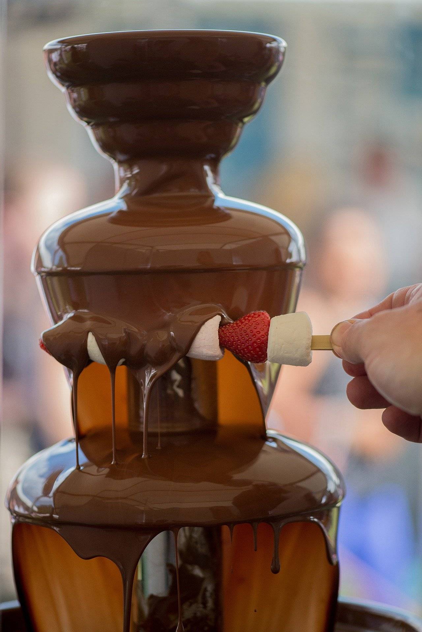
Prompt: I'm about to grab the white marshmallow at (290,339). How wide is it, in millimeters? Digits only.
Response: 25

Prompt: Would a ruler show the red strawberry at (247,337) as wider than 16 millimetres? Write 1 for yes and 0 for no.
Response: 1

Prompt: Between the red strawberry at (247,337) and the white marshmallow at (290,339), how far is it, in millimeters? Digits only.
Response: 23

Prompt: Figure out the length of the chocolate fountain bottom tier at (177,483). Use millimeters. Digits only.
Response: 173

